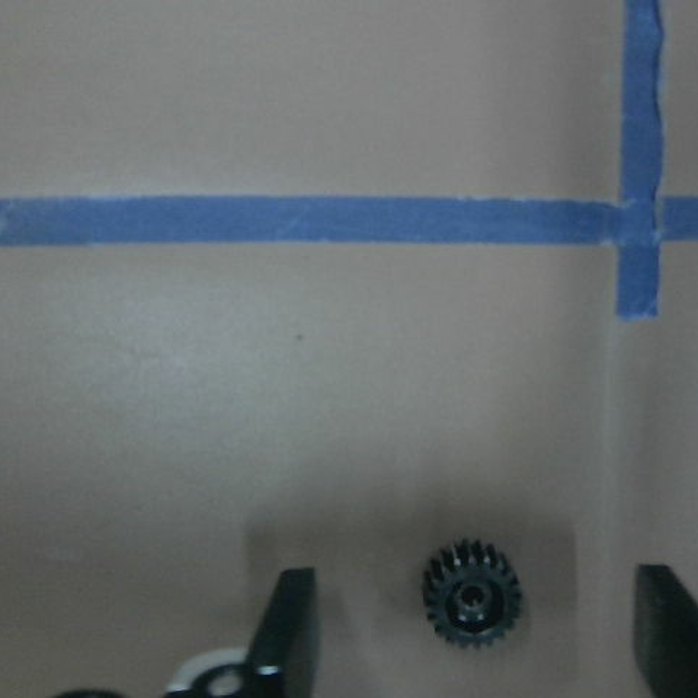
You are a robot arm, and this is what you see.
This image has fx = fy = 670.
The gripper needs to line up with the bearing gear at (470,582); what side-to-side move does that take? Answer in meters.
Left: 0.001 m
